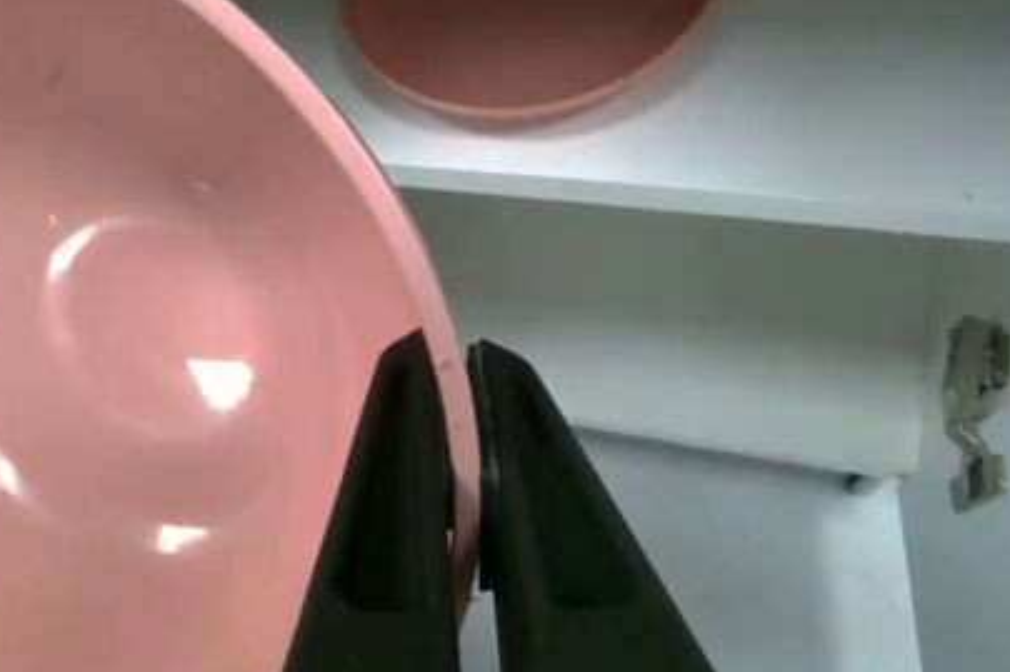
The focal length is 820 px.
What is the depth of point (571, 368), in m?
0.61
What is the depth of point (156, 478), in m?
0.17
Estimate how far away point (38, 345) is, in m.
0.17
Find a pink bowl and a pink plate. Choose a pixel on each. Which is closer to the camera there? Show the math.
Pink bowl: at (16, 271), depth ~ 16.2 cm
Pink plate: at (511, 23), depth ~ 35.8 cm
Compare the depths: 16.2 < 35.8
Closer: pink bowl
